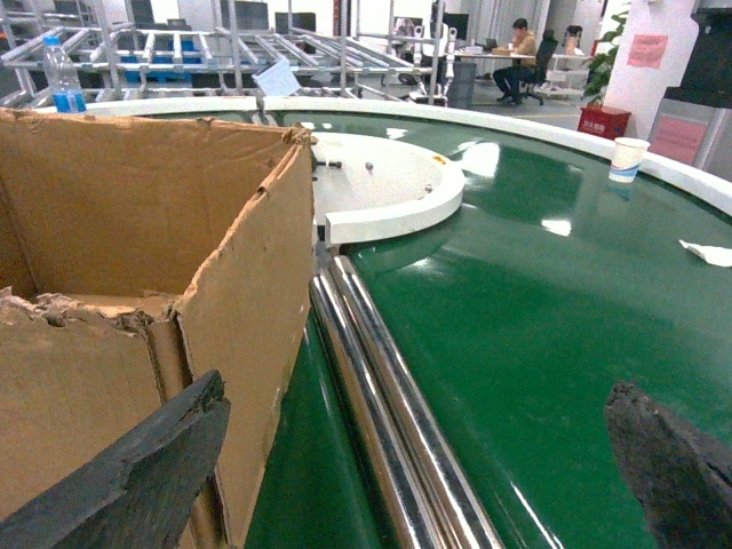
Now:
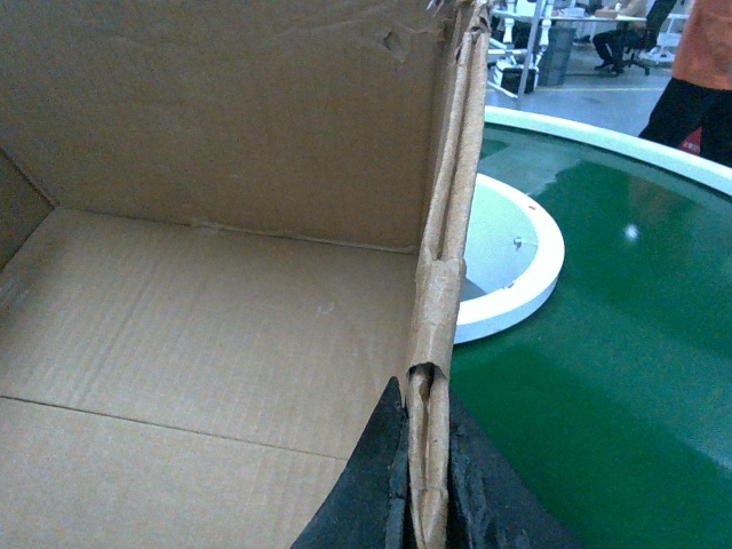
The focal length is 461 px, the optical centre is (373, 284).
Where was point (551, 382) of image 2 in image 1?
[457, 258]
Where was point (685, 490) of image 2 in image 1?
[557, 307]
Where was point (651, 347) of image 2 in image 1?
[534, 238]
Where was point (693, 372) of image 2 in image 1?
[565, 250]
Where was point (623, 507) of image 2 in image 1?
[512, 318]
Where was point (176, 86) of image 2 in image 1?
out of view
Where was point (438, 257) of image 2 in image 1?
moved
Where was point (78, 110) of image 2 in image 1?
out of view
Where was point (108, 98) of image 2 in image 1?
out of view
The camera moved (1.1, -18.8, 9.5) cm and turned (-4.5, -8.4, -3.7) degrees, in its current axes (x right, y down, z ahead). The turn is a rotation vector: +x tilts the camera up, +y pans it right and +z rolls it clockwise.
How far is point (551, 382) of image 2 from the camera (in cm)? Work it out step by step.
Match in image 1: (457, 258)
Lens distortion: small
Without the rotation = (457, 258) rotated by (4.5, 8.4, 3.7) degrees = (533, 228)
Disparity in y = 228 - 382 = -154 px
Pixels from centre = 228 - 284 = -56 px
Depth = (focal length * move down - pixels from centre * move ahead) / disparity = (461 * (-18.8) - (-56) * 9.5) / (-154) = (-8666.8 - (-532)) / (-154) = -8134.8 / (-154) = 52.8 cm
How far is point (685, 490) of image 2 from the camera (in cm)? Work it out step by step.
Match in image 1: (557, 307)
Lens distortion: small
Without the rotation = (557, 307) rotated by (4.5, 8.4, 3.7) degrees = (640, 286)
Disparity in y = 286 - 490 = -204 px
Pixels from centre = 286 - 284 = 2 px
Depth = (focal length * move down - pixels from centre * move ahead) / disparity = (461 * (-18.8) - 2 * 9.5) / (-204) = (-8666.8 - 19) / (-204) = -8685.8 / (-204) = 42.6 cm
